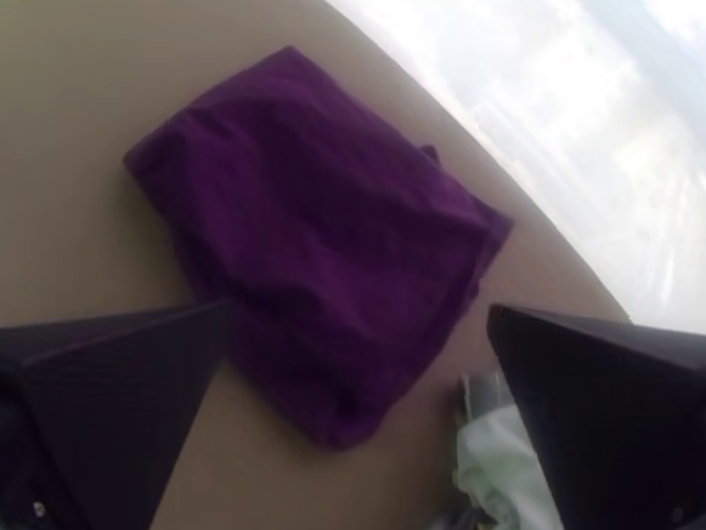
How do the spot at pixel (328, 185) and the spot at pixel (551, 418) compare, which is closer to the camera?
Answer:
the spot at pixel (551, 418)
Judging from the image, how far is the spot at pixel (394, 426) from the spot at pixel (230, 236)?
Answer:
around 19.1 centimetres
How much distance separates the camera from the spot at pixel (436, 437)?
Answer:
around 32.3 centimetres
Range to the spot at pixel (506, 120)?
Answer:
around 63.4 centimetres
What's the distance to the spot at pixel (394, 426) from the camera position?
Answer:
around 31.5 centimetres
